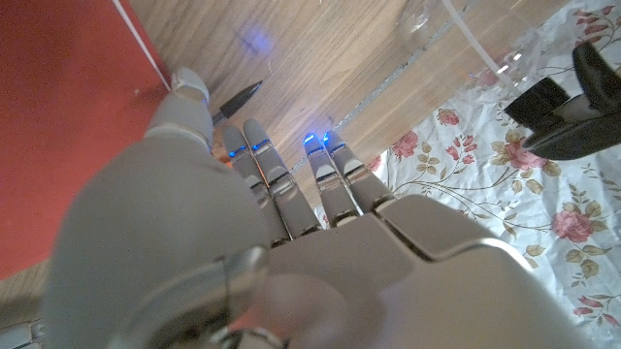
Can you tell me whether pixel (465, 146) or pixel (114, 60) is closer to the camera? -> pixel (114, 60)
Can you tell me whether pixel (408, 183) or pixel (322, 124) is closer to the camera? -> pixel (322, 124)
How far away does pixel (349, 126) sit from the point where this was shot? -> approx. 13.3 inches
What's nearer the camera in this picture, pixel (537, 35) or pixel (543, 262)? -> pixel (537, 35)
